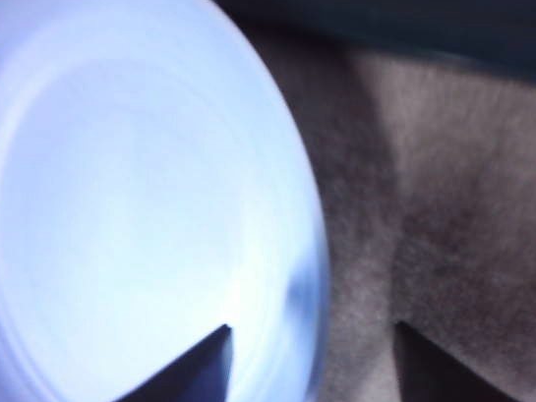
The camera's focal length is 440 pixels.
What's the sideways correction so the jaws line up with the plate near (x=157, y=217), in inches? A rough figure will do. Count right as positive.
-2
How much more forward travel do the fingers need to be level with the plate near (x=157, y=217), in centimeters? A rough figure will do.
4
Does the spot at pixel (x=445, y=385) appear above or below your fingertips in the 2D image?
below
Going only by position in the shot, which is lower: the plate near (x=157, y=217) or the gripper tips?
the gripper tips
